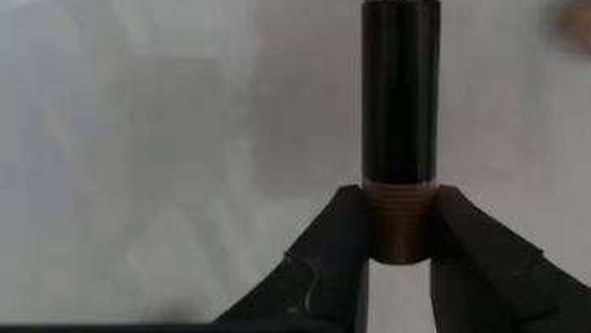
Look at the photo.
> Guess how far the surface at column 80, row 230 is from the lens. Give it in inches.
Around 5.8 in.
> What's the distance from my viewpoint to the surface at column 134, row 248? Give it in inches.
Around 5.8 in.
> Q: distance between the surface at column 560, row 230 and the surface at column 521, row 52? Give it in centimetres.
Around 4.9 cm.
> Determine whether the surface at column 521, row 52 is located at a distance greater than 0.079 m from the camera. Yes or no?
Yes.
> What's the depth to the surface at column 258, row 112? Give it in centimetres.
Around 13.5 cm.
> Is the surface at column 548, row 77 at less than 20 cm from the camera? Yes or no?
Yes.
